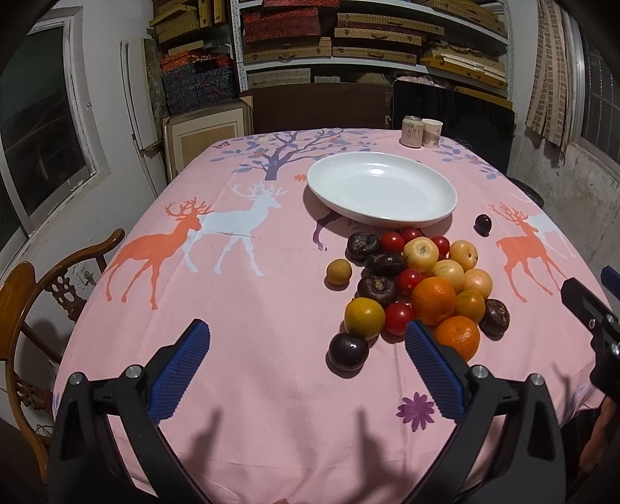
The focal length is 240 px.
<question>Suppose the lens faces south horizontally: is the paper cup more to the east or west of the image centre?</question>
<answer>west</answer>
<question>If this scene were split into depth-ordered layers for compositing, would the layer for the paper cup sit above the layer for the yellow-green fruit at 364,315?</question>
<answer>no</answer>
<question>To slide the paper cup to the nearest side edge of the photo, which way should it move, right or left?</question>
<answer>right</answer>
